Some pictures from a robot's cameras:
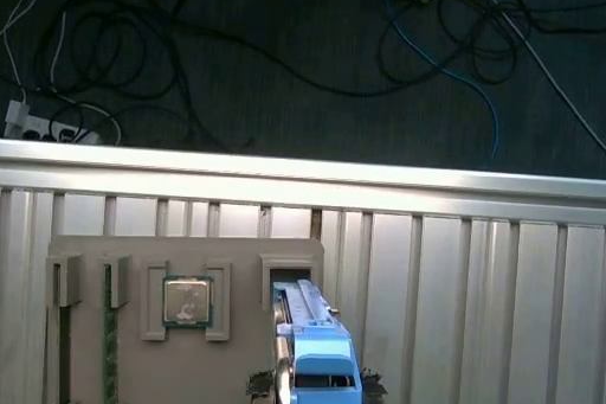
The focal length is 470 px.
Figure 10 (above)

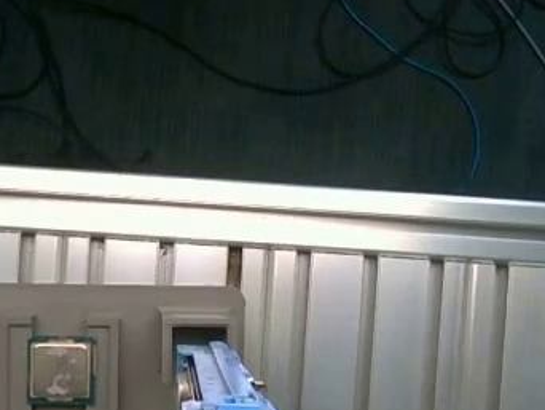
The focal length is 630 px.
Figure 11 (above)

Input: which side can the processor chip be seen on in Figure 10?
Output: left
